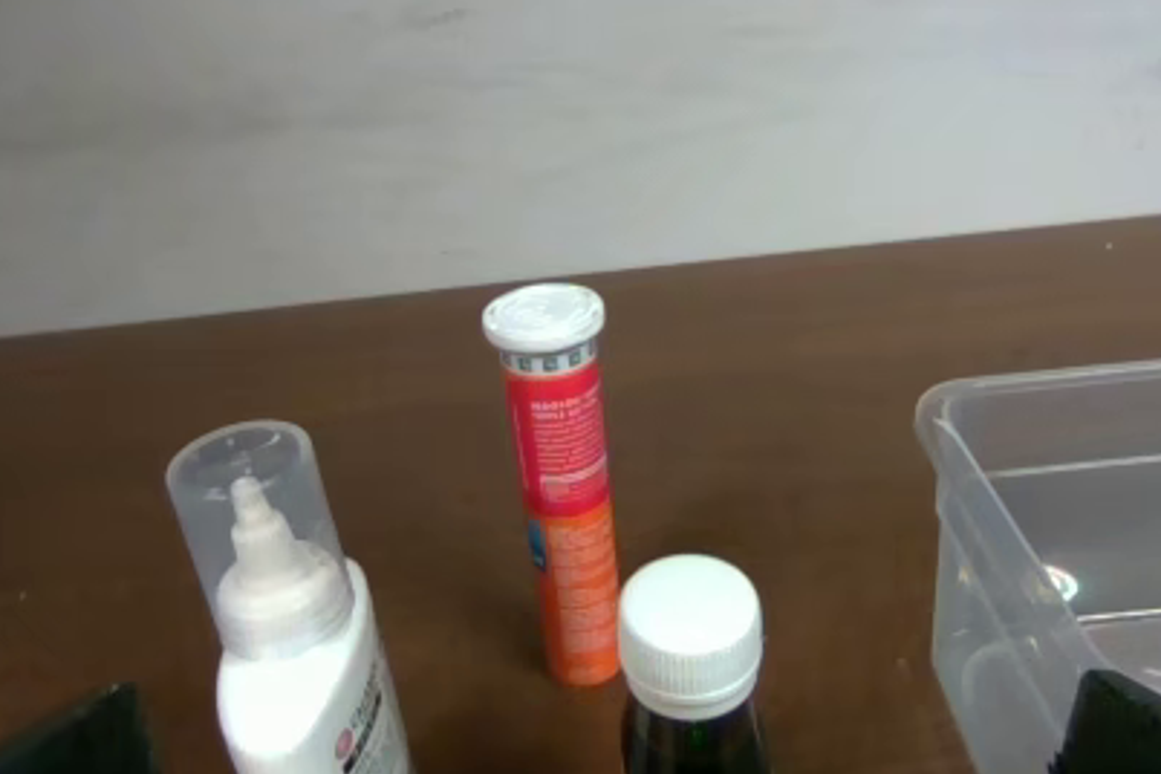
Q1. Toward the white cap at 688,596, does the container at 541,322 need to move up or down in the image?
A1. down

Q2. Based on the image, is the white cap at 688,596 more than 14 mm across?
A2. yes

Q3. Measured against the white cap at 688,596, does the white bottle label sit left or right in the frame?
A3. left

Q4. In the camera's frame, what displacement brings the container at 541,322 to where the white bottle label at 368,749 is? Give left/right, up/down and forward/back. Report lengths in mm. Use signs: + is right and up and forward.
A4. -36, -102, -44

